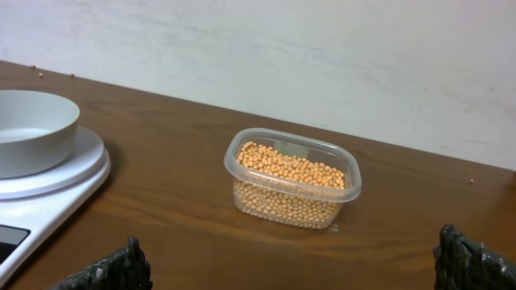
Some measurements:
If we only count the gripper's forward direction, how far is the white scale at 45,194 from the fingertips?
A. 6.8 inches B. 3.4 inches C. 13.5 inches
A.

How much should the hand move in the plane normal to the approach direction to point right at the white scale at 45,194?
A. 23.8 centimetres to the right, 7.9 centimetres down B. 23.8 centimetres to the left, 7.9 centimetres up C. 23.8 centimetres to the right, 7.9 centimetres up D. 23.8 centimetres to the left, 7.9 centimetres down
D.

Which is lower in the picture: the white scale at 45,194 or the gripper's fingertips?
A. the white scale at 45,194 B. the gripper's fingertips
B.

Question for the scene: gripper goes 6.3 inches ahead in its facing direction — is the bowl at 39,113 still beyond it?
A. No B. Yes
B.

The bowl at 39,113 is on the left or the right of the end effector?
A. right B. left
B.

